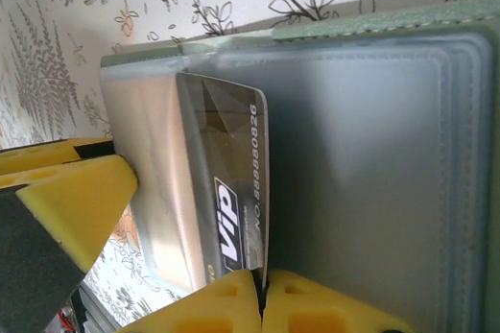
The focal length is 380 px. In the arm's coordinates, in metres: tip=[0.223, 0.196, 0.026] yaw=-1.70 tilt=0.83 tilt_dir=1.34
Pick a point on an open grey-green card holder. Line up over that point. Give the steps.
Open grey-green card holder: pixel (378, 157)
Where the gripper would land: (292, 267)
Gap right in the picture: about 0.022 m
Gap up in the picture: about 0.038 m
Picture right, in the arm's axes = (cos(yaw), sin(yaw)) = (cos(-1.70), sin(-1.70)) = (-0.129, -0.992)
Picture up, in the arm's axes = (-sin(yaw), cos(yaw)) = (0.992, -0.129)
Move = gap right * picture right + gap up * picture up = 0.022 * (-0.129, -0.992) + 0.038 * (0.992, -0.129) = (0.035, -0.027) m
Target = tip + move = (0.223, 0.196) + (0.035, -0.027) = (0.258, 0.169) m
Length of the move = sqrt(0.035^2 + (-0.027)^2) = 0.044 m
Lined up to begin with (within 0.02 m)? 0.044 >= 0.02, so no
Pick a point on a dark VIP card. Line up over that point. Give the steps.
Dark VIP card: pixel (229, 177)
Where the gripper would land: (292, 267)
Gap right in the picture: about -0.017 m
Gap up in the picture: about 0.023 m
Picture right, in the arm's axes = (cos(yaw), sin(yaw)) = (cos(-1.70), sin(-1.70)) = (-0.129, -0.992)
Picture up, in the arm's axes = (-sin(yaw), cos(yaw)) = (0.992, -0.129)
Move = gap right * picture right + gap up * picture up = -0.017 * (-0.129, -0.992) + 0.023 * (0.992, -0.129) = (0.025, 0.014) m
Target = tip + move = (0.223, 0.196) + (0.025, 0.014) = (0.248, 0.210) m
Length of the move = sqrt(0.025^2 + 0.014^2) = 0.029 m
Lined up to begin with (within 0.02 m)? 0.029 >= 0.02, so no
